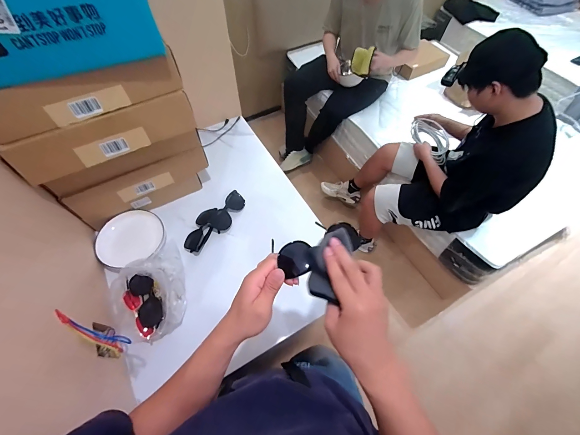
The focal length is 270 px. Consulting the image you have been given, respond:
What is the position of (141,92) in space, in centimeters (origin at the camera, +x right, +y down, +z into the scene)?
(-30.3, -25.6, 54.4)

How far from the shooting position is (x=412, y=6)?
1.37 meters

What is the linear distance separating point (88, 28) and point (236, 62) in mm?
1663

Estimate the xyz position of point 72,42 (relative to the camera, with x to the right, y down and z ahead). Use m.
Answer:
(-0.347, -0.279, 0.426)

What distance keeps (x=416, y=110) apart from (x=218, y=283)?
61.68 inches

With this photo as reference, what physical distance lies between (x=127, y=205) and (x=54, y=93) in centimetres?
33.0

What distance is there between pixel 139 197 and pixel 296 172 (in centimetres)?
147.7

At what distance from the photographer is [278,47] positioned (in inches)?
74.49

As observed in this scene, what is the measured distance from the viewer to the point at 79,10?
0.40m

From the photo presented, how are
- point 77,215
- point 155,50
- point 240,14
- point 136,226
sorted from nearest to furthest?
point 155,50 → point 77,215 → point 136,226 → point 240,14

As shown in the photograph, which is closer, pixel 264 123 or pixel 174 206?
pixel 174 206

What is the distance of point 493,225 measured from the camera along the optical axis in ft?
4.10

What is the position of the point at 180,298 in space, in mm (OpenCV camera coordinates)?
(-275, 204, 672)

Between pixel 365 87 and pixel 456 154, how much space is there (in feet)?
2.36

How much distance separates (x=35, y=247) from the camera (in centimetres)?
48.0

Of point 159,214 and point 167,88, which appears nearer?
point 167,88

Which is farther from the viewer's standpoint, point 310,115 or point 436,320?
point 310,115

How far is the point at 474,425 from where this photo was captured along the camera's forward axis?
1.14m

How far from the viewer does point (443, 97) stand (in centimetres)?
173.2

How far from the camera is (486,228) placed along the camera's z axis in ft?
4.08

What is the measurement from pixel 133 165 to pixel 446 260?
55.91 inches

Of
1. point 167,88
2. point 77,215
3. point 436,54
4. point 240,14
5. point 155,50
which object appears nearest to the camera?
point 155,50

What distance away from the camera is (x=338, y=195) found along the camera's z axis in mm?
1821
